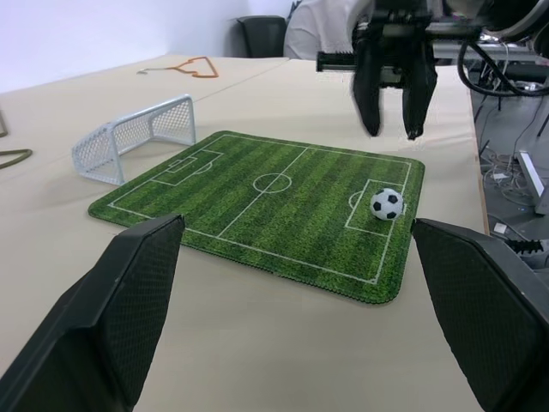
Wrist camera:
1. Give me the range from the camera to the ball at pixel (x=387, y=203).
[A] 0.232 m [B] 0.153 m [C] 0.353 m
A
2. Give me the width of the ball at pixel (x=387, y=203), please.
0.023 m.
